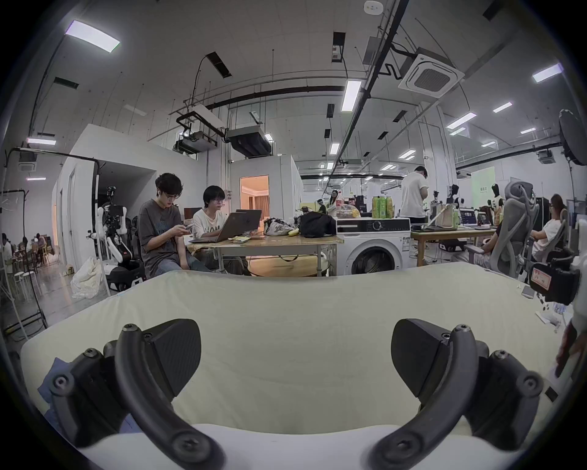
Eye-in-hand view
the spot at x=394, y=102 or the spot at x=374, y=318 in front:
the spot at x=374, y=318
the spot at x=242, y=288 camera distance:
0.75 metres
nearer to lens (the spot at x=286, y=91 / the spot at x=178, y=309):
the spot at x=178, y=309
